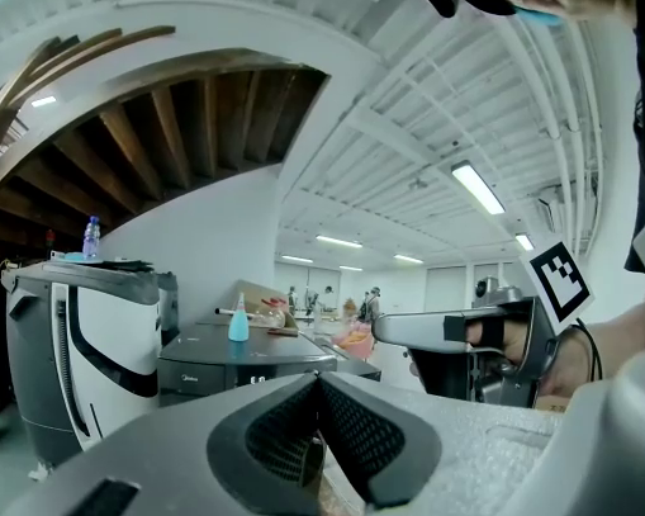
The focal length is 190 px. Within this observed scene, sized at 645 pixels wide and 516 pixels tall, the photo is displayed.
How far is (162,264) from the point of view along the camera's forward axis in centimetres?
153.8

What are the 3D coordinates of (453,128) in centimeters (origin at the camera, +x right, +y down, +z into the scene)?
(123.4, -124.6, 143.6)

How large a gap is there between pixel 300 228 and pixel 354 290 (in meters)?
2.526

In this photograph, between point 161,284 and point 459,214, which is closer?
point 161,284

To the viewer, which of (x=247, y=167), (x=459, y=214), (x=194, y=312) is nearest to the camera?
(x=194, y=312)

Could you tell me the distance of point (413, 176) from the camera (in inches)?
90.32

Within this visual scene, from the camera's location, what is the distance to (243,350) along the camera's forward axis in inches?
24.02

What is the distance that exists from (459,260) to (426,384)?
19.010ft

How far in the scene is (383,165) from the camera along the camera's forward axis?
2206mm

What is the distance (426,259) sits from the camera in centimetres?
494.2

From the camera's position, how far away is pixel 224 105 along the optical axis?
1.065m

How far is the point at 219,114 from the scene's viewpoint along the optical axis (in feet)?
3.730

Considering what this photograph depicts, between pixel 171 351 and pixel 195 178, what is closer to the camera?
pixel 171 351

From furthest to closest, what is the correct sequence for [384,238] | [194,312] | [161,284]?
[384,238] → [194,312] → [161,284]

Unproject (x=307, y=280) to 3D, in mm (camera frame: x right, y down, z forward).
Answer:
(-410, 613, 5069)

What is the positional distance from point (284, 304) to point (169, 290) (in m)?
0.921

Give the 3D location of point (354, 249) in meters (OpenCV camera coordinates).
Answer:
(0.848, -0.242, 5.067)

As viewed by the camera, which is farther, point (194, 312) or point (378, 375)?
point (194, 312)

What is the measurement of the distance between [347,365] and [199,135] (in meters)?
2.068

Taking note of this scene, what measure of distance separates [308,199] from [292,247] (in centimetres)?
183.8

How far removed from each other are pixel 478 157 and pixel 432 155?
1.636 ft

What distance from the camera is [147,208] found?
57.59 inches

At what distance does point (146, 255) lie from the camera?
57.49 inches
